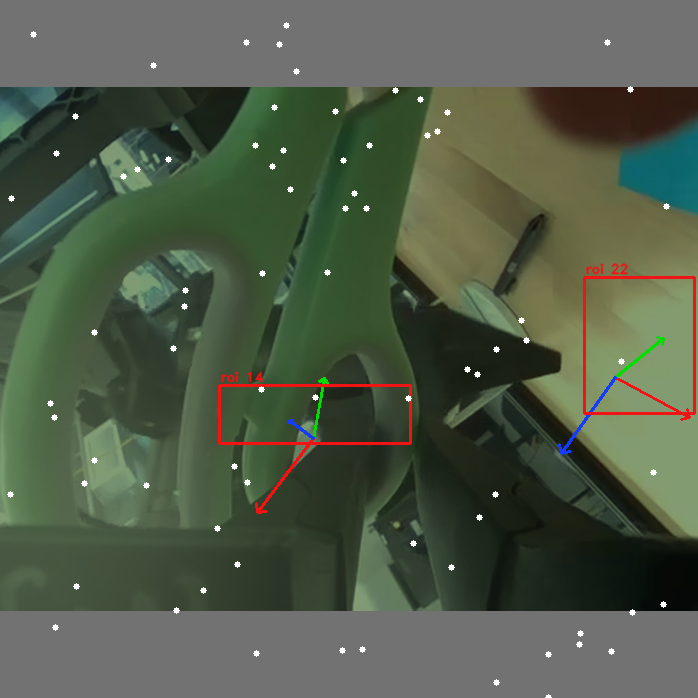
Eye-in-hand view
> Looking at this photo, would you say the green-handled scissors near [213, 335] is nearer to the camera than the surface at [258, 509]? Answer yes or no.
No.
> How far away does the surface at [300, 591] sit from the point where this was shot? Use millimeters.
39
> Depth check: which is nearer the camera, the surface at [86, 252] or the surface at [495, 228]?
surface at [86, 252]
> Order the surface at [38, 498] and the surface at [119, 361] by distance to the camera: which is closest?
surface at [38, 498]
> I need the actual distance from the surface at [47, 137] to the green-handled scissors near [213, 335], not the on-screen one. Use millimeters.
404
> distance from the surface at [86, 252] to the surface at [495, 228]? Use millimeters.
334
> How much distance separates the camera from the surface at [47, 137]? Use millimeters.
383
